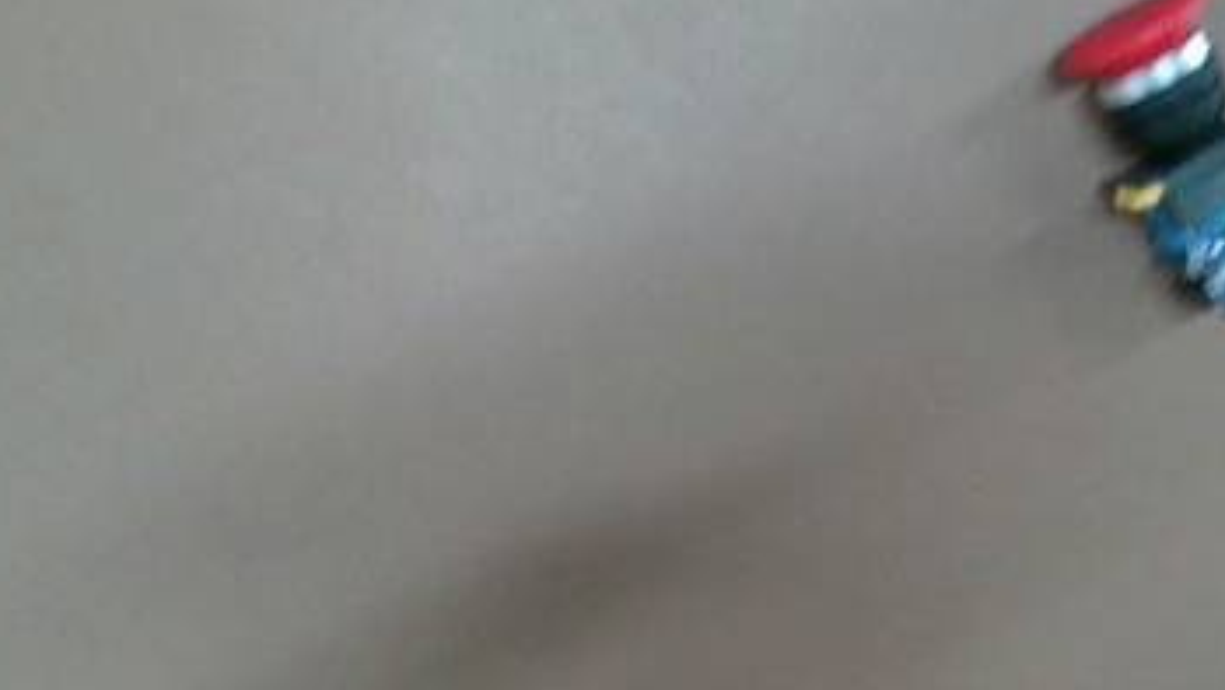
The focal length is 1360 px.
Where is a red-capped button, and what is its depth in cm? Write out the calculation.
Pixel: (1146, 26)
Endpoints: (1058, 74), (1205, 0)
Apparent size = sqrt((1205 - 1058)^2 + (74 - 0)^2) = 165 px
Real size: about 3.9 cm
Depth = focal length * real size / apparent size = 1360 * 3.9 / 165 = 32.1 cm
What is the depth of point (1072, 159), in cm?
36.2
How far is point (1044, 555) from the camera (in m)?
0.376
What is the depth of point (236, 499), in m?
0.365
